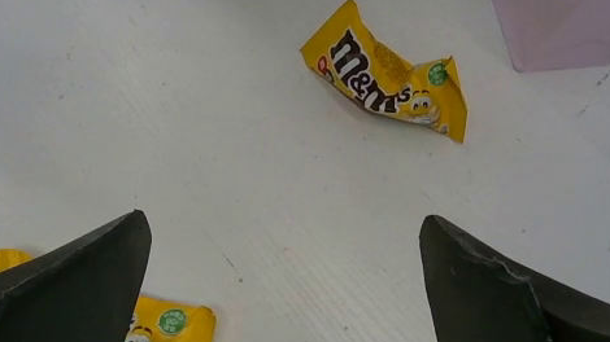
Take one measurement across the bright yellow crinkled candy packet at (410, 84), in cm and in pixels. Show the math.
True size ≈ 12.1 cm
Endpoints: (317, 31), (467, 117)
Apparent size = √((467 - 317)² + (117 - 31)²) = 173 px
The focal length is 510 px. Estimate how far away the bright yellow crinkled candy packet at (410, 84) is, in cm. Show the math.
Depth = focal length · true size / apparent size = 510 · 12.1 / 173 = 35.7 cm
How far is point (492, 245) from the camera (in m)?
0.342
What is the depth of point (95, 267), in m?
0.112
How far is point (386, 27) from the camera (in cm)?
39.9
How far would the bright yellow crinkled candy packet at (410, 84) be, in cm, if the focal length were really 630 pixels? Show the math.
Depth = focal length · true size / apparent size = 630 · 12.1 / 173 = 44.1 cm
